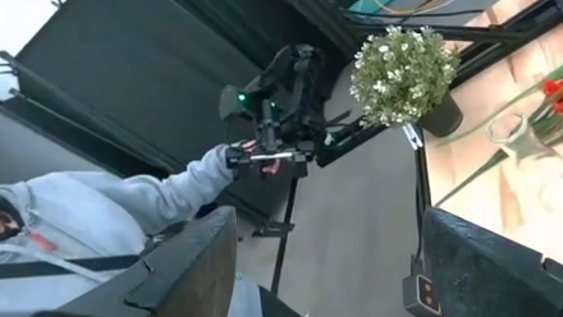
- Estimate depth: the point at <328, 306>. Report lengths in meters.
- 2.0 meters.
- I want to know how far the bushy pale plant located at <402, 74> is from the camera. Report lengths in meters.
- 0.6 meters from the camera.
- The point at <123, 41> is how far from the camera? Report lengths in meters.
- It's 2.4 meters away.
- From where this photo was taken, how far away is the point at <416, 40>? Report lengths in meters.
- Depth: 0.6 meters.
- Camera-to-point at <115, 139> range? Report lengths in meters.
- The camera is 2.5 meters from the point at <115, 139>.
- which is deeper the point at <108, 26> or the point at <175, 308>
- Looks like the point at <108, 26>.
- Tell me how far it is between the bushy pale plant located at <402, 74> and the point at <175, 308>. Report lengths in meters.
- Roughly 0.6 meters.
